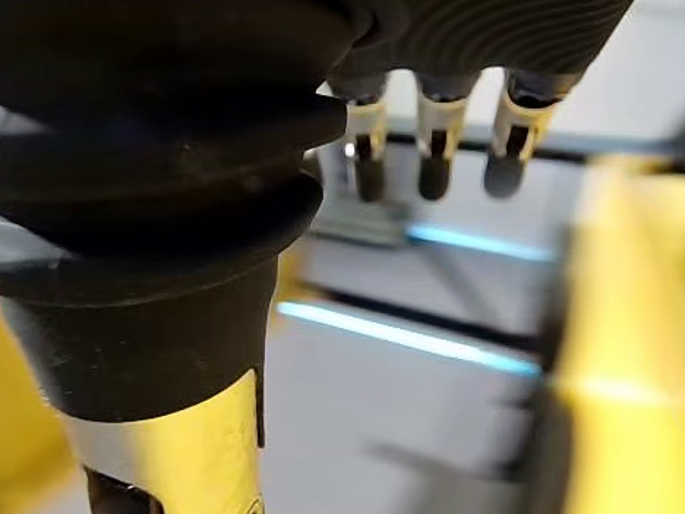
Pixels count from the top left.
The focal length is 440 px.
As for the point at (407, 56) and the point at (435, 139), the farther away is the point at (435, 139).
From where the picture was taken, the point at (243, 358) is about 3.2 inches away.
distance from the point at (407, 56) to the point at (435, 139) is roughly 3.0 inches
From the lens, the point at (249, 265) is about 2.5 inches away.
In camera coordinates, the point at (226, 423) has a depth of 3.3 inches.
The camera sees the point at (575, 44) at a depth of 3.3 inches.
